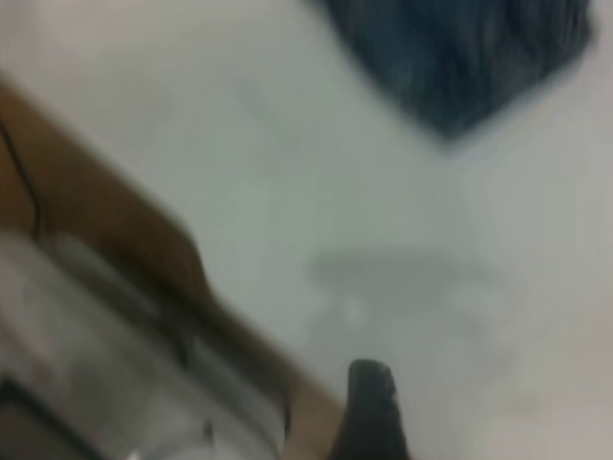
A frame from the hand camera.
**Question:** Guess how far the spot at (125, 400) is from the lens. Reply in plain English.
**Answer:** Approximately 46.1cm.

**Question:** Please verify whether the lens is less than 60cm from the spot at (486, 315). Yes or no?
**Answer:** yes

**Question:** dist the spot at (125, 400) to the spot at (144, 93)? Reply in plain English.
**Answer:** Straight line: 22.1cm.

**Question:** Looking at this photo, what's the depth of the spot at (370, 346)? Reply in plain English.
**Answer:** I'd estimate 45.0cm.

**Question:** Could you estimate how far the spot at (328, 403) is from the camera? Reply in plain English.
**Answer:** It's about 45.3cm away.

